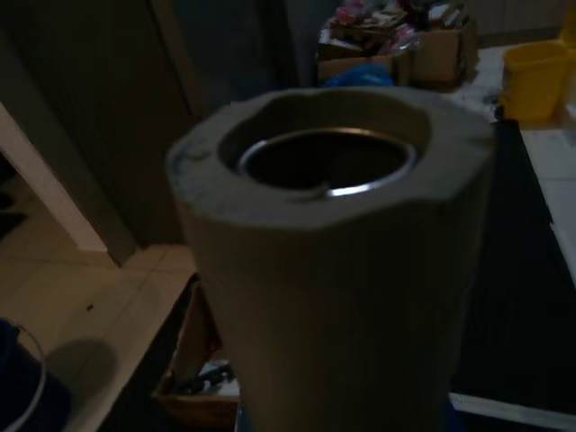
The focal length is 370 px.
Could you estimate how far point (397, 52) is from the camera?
about 156.1cm
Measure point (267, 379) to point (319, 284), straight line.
about 3.3cm
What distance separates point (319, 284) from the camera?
about 6.2cm
